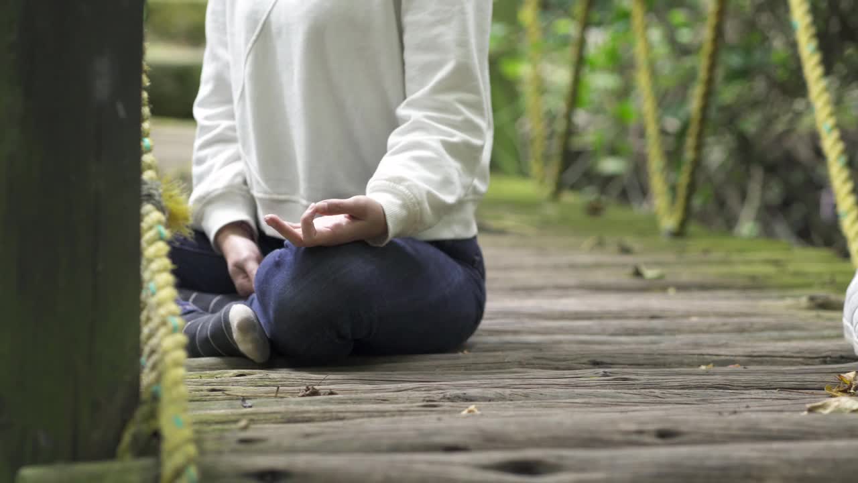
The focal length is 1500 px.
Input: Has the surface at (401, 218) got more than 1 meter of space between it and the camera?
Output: yes
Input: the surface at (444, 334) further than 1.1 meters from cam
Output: yes
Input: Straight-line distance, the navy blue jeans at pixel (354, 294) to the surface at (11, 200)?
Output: In the real scene, the navy blue jeans at pixel (354, 294) and the surface at (11, 200) are separated by 0.64 meters, point to point.
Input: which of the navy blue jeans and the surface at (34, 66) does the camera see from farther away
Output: For the navy blue jeans versus the surface at (34, 66), the deeper object is the navy blue jeans.
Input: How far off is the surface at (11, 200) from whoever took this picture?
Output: The camera sees the surface at (11, 200) at a depth of 1.80 meters.
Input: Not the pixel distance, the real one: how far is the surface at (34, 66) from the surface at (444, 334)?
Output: The distance separating the surface at (34, 66) and the surface at (444, 334) is roughly 0.91 meters.
